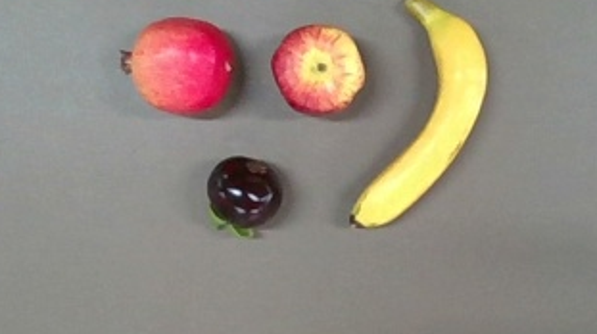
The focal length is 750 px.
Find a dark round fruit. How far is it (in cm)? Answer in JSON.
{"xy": [244, 185], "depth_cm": 58.9}
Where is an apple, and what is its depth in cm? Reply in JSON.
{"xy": [317, 60], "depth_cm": 55.7}
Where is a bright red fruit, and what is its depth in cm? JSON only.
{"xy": [181, 60], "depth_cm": 55.9}
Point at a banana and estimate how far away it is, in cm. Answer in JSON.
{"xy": [407, 179], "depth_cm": 59.8}
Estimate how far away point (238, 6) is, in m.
0.62
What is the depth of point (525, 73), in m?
0.62
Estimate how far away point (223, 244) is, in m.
0.65
